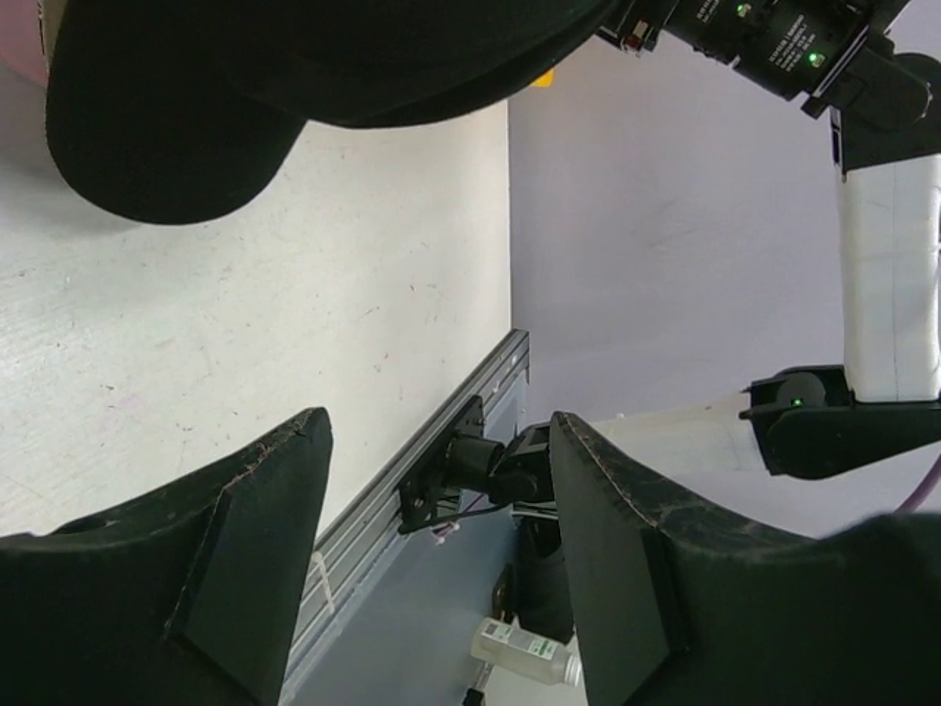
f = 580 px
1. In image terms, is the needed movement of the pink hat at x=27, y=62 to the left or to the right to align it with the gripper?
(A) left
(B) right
B
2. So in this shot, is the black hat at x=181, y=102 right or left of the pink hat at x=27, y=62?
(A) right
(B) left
A
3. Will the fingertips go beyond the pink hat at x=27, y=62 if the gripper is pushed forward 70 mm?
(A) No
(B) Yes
A
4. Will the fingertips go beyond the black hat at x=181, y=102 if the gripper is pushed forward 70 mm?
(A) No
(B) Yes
A
